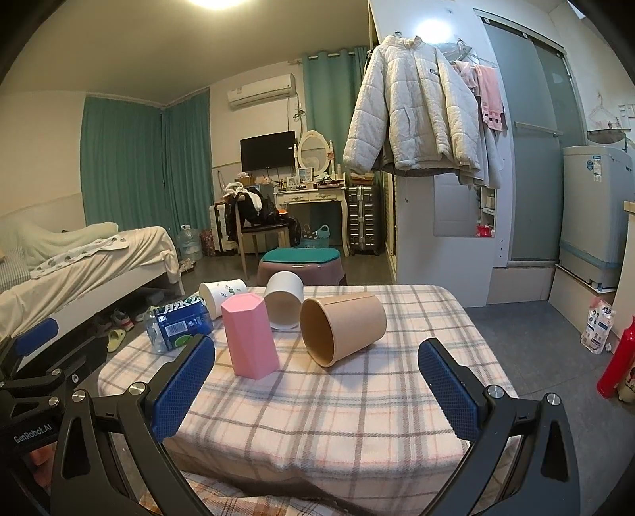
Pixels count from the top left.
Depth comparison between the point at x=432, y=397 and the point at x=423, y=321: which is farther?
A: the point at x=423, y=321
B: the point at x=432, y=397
A
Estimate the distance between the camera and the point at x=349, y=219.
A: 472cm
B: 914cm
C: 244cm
C
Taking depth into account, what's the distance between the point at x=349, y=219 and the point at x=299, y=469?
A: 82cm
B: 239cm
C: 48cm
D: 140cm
B
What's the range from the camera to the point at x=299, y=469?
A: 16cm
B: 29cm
A
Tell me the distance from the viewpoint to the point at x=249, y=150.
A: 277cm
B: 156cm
A
